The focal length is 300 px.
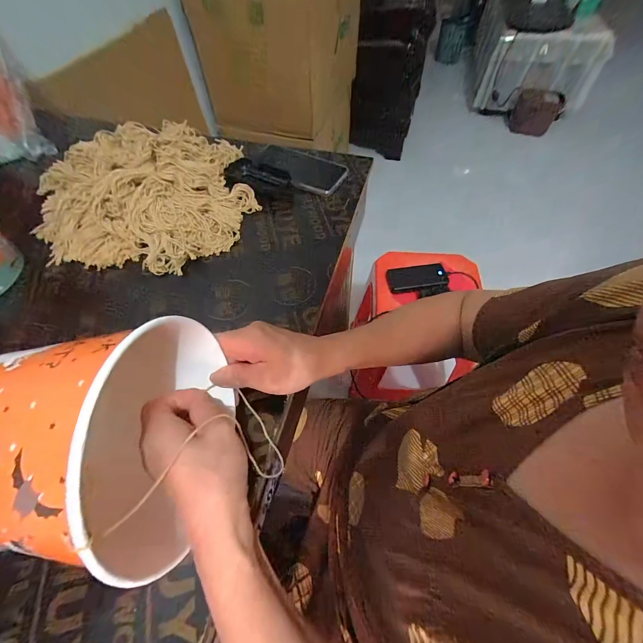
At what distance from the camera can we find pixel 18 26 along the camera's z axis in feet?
1.55

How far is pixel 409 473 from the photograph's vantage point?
28.2 cm

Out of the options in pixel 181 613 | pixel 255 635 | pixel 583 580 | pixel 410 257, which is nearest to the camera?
pixel 583 580

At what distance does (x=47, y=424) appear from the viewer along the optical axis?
148mm

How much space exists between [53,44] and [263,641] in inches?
32.94

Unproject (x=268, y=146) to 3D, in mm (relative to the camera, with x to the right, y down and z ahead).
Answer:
(-96, -316, 535)

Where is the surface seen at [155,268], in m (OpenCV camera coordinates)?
(-0.225, -0.072, 0.403)

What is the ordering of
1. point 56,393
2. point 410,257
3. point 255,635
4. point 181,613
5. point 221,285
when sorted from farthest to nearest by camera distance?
1. point 410,257
2. point 221,285
3. point 181,613
4. point 255,635
5. point 56,393

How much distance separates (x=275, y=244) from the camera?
0.44 meters

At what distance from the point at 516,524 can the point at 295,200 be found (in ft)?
1.53

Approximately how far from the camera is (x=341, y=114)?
126.0 centimetres

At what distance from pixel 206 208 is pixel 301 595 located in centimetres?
58.1

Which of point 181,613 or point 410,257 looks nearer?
point 181,613

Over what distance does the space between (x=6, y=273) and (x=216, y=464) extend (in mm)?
421

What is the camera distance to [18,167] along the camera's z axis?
53.9 centimetres

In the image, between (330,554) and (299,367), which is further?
(330,554)

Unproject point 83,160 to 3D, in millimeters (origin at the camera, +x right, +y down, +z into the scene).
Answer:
(-380, -258, 475)

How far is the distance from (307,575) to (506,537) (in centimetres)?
41.0

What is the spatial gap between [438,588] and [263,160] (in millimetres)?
571

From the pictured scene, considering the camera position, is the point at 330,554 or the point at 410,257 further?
the point at 410,257

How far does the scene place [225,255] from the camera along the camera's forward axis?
16.60 inches

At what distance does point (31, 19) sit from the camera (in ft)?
1.50

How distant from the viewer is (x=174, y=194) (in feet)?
1.40
